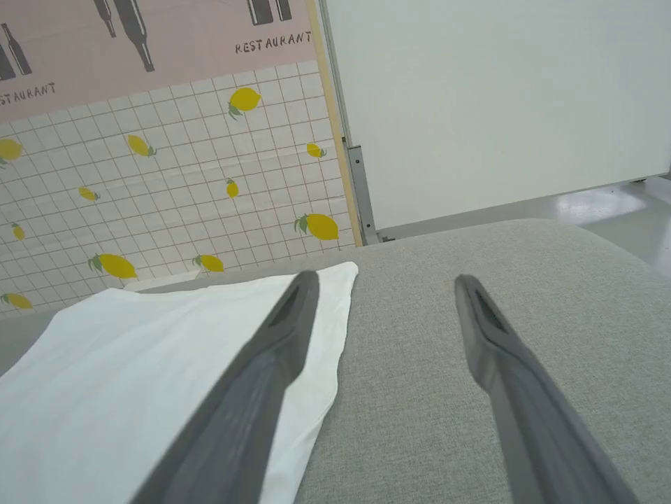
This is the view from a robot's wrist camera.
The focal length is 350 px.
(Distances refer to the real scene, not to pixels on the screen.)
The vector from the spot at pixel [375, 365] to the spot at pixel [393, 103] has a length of 904 millimeters.
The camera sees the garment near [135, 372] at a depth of 319 millimeters.
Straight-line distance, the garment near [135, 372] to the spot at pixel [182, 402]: 74 millimeters.
